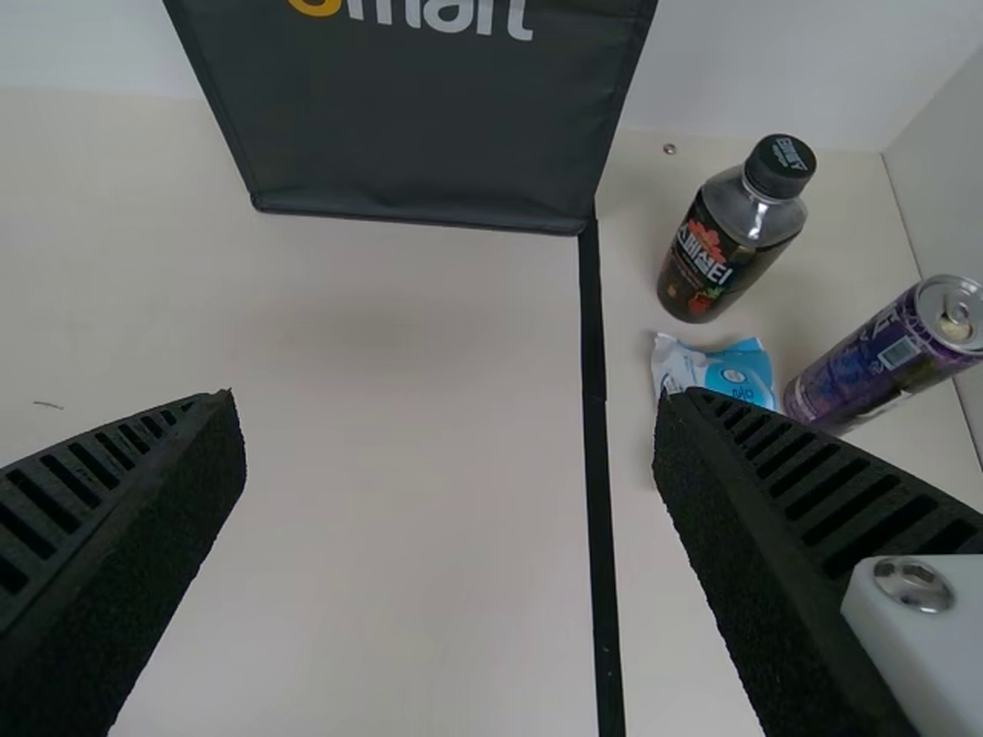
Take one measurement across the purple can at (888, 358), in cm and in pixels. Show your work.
True span ≈ 5.6 cm
Edges: (868, 319), (908, 397)
Span in pixels = √((908 - 868)² + (397 - 319)²) = 88 px
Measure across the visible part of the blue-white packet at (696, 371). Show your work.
True span ≈ 8.7 cm
Edges: (652, 369), (773, 375)
Span in pixels = √((773 - 652)² + (375 - 369)²) = 121 px
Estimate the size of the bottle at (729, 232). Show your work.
True span ≈ 16.5 cm
Edges: (662, 307), (807, 147)
Span in pixels = √((807 - 662)² + (307 - 147)²) = 216 px
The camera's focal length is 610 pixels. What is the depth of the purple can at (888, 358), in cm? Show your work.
Depth = focal length · true span / span in pixels = 610 · 5.6 / 88 = 38.8 cm
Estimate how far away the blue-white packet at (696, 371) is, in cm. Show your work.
Depth = focal length · true span / span in pixels = 610 · 8.7 / 121 = 43.9 cm
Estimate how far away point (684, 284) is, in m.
0.473
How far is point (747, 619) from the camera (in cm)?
7.6
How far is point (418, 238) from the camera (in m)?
0.521
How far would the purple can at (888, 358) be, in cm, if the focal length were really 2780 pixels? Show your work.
Depth = focal length · true span / span in pixels = 2780 · 5.6 / 88 = 176.9 cm
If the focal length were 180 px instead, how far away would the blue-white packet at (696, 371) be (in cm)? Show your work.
Depth = focal length · true span / span in pixels = 180 · 8.7 / 121 = 12.9 cm
